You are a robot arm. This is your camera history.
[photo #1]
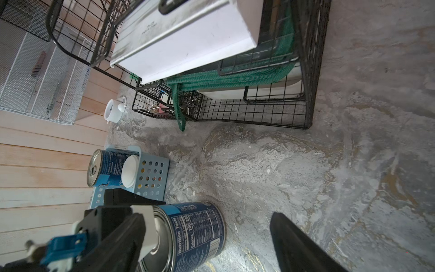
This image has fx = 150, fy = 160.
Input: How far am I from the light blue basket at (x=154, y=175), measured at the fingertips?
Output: It measures 27.9cm.
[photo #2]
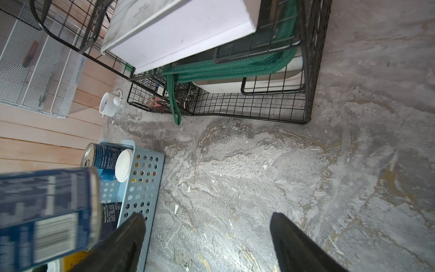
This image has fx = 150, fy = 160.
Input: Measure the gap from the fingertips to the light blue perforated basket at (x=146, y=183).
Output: Something like 27.5cm.
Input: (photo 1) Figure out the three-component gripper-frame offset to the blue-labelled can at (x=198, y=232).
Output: To get to the blue-labelled can at (x=198, y=232): 1.5cm to the left, 11.5cm down and 6.5cm forward.
